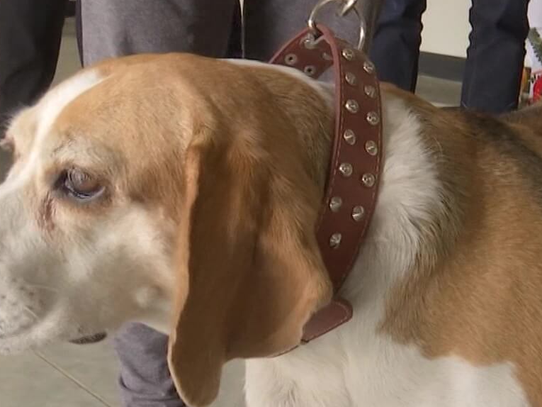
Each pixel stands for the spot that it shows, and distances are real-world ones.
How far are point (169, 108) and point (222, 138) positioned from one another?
0.20ft

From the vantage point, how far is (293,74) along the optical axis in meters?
0.95

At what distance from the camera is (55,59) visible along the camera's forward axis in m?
3.51

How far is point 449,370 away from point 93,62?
713mm

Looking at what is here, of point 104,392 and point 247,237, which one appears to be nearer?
point 247,237

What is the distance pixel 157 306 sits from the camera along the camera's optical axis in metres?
0.91

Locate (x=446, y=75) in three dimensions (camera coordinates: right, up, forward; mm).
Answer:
(1080, 790, 5795)

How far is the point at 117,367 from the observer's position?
6.24 feet

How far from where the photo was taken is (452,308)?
880mm

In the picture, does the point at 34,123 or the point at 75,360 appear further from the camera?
the point at 75,360

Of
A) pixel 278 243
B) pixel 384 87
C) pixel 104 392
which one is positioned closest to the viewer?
pixel 278 243

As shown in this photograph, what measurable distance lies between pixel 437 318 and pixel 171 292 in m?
0.25

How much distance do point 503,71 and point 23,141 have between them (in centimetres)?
165

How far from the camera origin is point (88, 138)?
33.9 inches

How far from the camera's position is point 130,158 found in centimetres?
85

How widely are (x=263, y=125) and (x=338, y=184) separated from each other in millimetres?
85

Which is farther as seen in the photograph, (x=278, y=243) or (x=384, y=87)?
(x=384, y=87)

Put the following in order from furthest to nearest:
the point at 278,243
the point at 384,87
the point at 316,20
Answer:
the point at 316,20 > the point at 384,87 > the point at 278,243

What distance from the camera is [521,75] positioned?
8.04 ft

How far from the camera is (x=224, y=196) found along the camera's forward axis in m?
0.81

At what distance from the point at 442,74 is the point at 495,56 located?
11.6ft

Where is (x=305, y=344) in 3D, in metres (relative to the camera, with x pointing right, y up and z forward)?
(0.03, -0.13, 0.92)

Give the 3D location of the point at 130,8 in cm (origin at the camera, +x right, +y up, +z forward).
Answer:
(-18, 25, 127)
